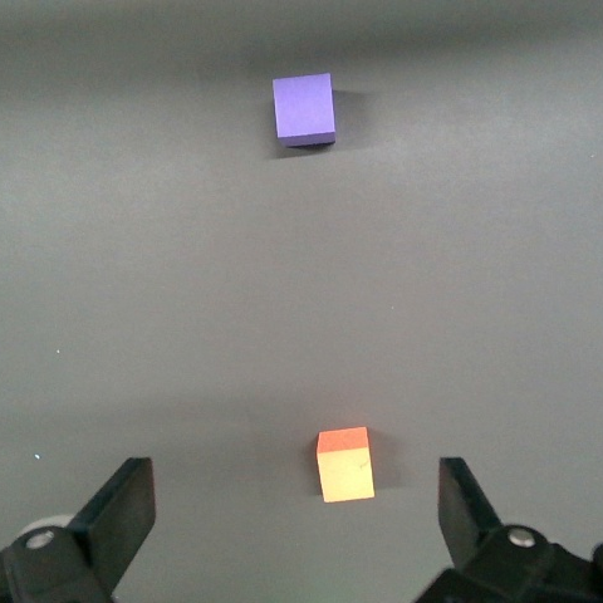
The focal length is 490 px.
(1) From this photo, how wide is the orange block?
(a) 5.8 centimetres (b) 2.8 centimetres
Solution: (a) 5.8 centimetres
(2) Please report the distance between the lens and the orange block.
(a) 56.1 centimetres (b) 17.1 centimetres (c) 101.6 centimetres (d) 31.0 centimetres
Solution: (a) 56.1 centimetres
